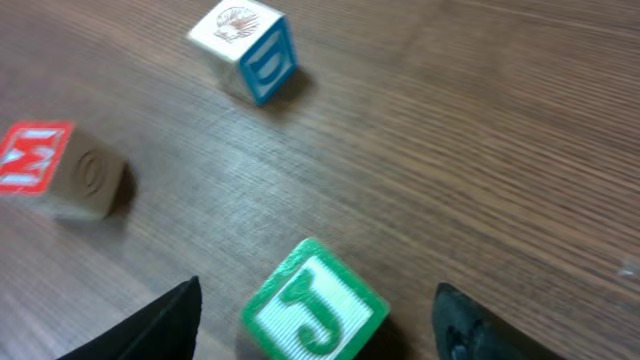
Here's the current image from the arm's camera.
Tap the red-faced cube located at (61, 168) on its side nearest the blue-faced cube located at (241, 34). Does it scoot right or left as the camera sees it?
a: right b: left
Answer: b
To get the red-faced cube located at (61, 168) sliding away from the blue-faced cube located at (241, 34), which side of it do I hit, left or right, camera view?
a: right b: left
Answer: a
